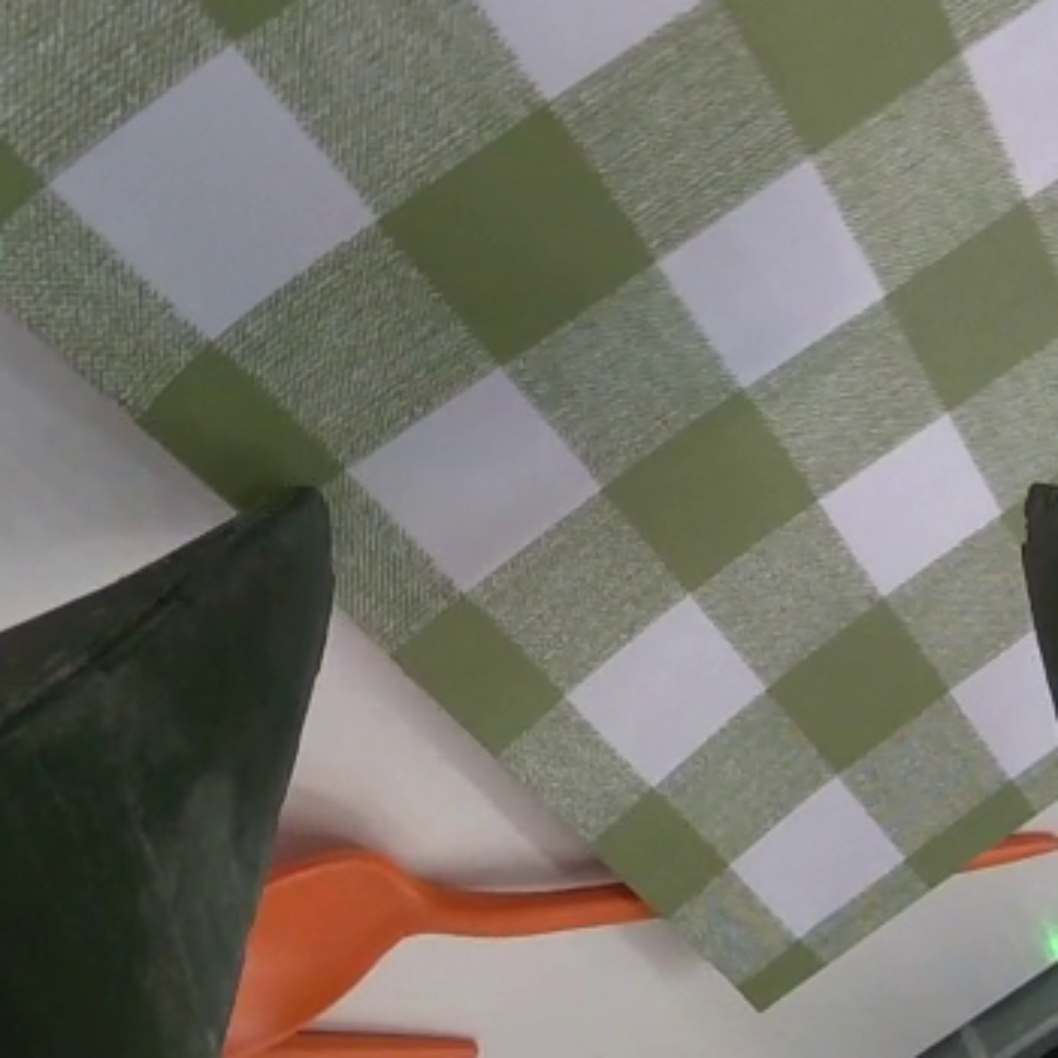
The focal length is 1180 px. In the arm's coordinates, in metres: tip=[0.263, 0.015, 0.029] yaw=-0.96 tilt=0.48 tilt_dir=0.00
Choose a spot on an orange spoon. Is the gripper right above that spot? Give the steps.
Orange spoon: pixel (337, 911)
Spot straight below the gripper: (639, 447)
Offset right in the image ≈ -0.051 m
Offset up in the image ≈ -0.068 m
Image right, in the arm's axes = (cos(yaw), sin(yaw)) = (cos(-0.96), sin(-0.96)) = (0.574, -0.819)
Image up, in the arm's axes = (-sin(yaw), cos(yaw)) = (0.819, 0.574)
Move = offset right * image right + offset up * image up = -0.051 * (0.574, -0.819) + (-0.068) * (0.819, 0.574) = (-0.085, 0.003) m
Goal = tip + move = (0.263, 0.015) + (-0.085, 0.003) = (0.178, 0.018) m
Distance to move = sqrt((-0.085)^2 + 0.003^2) = 0.085 m
Lined up (within 0.02 m)? 0.085 >= 0.02, so no
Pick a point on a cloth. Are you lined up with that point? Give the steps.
Cloth: pixel (678, 119)
Spot straight below the gripper: (639, 447)
Offset right in the image ≈ 0.006 m
Offset up in the image ≈ 0.047 m
Image right, in the arm's axes = (cos(yaw), sin(yaw)) = (cos(-0.96), sin(-0.96)) = (0.574, -0.819)
Image up, in the arm's axes = (-sin(yaw), cos(yaw)) = (0.819, 0.574)
Move = offset right * image right + offset up * image up = 0.006 * (0.574, -0.819) + 0.047 * (0.819, 0.574) = (0.042, 0.022) m
Goal = tip + move = (0.263, 0.015) + (0.042, 0.022) = (0.305, 0.037) m
Distance to move = sqrt(0.042^2 + 0.022^2) = 0.047 m
Lined up (within 0.02 m)? 0.047 >= 0.02, so no
